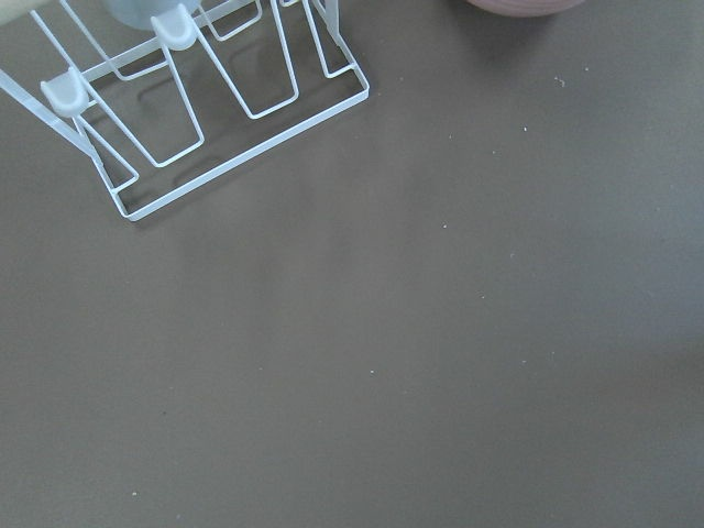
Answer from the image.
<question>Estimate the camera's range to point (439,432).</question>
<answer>40.2 cm</answer>
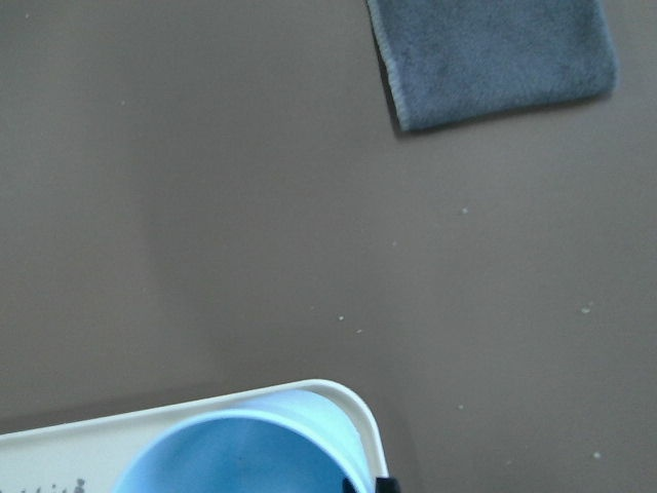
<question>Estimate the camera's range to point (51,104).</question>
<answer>32.8 cm</answer>
